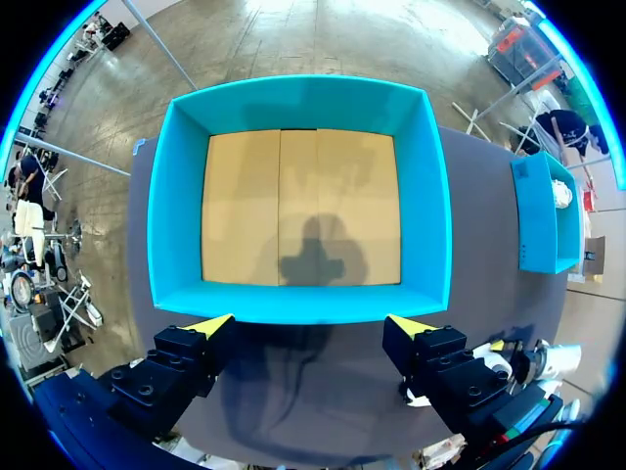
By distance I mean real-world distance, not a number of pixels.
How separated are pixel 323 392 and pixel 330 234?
0.324m

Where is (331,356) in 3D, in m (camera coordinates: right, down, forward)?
(0.037, 0.220, 0.344)

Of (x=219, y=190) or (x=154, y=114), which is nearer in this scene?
(x=219, y=190)

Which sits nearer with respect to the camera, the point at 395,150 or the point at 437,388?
the point at 437,388

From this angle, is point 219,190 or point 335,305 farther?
point 219,190

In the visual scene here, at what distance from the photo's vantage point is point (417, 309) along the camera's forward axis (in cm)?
20.7

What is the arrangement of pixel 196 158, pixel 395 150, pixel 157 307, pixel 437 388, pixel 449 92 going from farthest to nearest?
1. pixel 449 92
2. pixel 395 150
3. pixel 196 158
4. pixel 157 307
5. pixel 437 388

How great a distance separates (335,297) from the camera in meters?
0.281

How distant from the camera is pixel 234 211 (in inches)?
13.34

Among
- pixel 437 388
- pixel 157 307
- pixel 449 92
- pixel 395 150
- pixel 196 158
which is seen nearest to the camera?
pixel 437 388

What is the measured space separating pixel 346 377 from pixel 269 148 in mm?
461

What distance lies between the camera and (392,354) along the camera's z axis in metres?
0.092

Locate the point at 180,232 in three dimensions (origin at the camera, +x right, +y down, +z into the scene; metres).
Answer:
(-0.202, -0.011, 0.275)

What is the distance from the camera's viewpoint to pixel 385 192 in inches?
13.44

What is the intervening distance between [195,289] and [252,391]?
0.258 m

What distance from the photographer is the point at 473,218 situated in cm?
34.7

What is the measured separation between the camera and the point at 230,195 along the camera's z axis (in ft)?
1.111

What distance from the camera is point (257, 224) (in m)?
0.339

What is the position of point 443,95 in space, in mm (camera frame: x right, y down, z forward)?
(1110, -1209, 1148)

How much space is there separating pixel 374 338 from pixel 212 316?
0.286 metres

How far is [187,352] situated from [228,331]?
0.120ft

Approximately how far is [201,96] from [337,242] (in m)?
0.319

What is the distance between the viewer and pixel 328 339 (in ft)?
1.129
